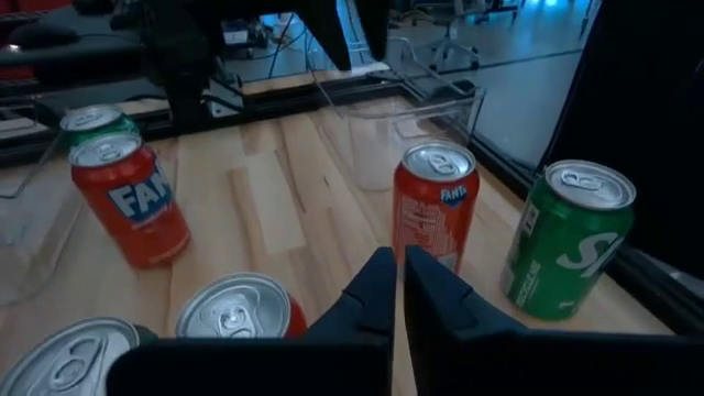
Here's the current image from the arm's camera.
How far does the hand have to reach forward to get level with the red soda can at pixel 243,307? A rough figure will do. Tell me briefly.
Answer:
5 cm forward.
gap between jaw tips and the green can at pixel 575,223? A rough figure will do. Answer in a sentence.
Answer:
I estimate 18 cm.
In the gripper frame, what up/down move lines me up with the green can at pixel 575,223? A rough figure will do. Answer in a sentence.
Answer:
Move the gripper 4 cm down.
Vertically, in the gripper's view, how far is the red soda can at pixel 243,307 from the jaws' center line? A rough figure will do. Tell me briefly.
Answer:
5 cm down.
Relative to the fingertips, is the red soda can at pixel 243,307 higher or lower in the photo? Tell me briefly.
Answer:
The red soda can at pixel 243,307 is lower in the photo.
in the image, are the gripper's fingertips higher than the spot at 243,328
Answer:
Yes.
